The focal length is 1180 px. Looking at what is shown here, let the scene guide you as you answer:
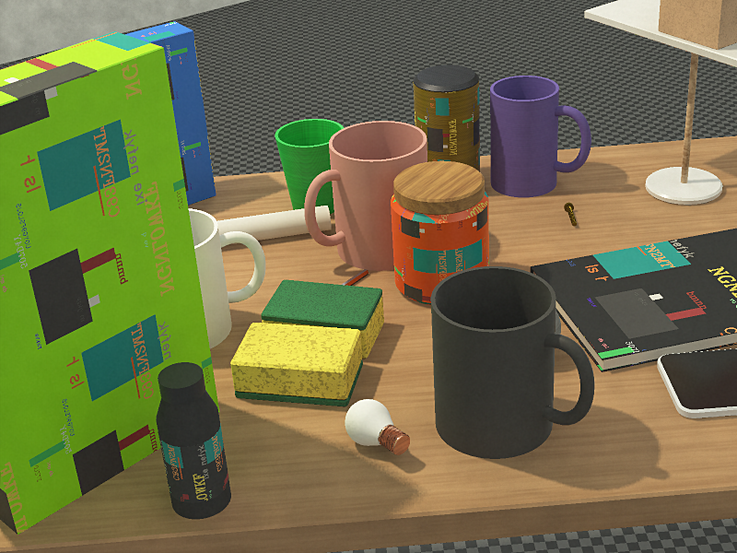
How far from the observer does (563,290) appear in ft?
3.361

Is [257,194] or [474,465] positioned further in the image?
[257,194]

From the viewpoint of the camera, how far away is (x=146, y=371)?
85.2 cm

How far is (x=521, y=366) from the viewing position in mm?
818

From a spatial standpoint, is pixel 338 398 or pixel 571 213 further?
pixel 571 213

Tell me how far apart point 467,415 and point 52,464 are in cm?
29.2

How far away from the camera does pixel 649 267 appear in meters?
1.049

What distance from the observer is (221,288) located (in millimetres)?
994

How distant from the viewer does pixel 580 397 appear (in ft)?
2.705

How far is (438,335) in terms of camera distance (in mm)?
832

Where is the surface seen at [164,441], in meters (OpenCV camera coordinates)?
(-0.137, 0.111, 0.792)

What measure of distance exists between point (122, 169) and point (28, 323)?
0.117 meters

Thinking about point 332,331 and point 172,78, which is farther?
point 172,78

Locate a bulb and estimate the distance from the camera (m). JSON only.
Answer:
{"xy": [375, 427], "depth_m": 0.855}

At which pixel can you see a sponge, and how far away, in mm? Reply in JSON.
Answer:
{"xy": [328, 308], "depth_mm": 980}

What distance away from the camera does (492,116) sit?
1189 mm

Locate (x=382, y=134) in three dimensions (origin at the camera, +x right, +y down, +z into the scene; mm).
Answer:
(14, -135, 1120)

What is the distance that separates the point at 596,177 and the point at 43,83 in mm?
675

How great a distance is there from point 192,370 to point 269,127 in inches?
87.12
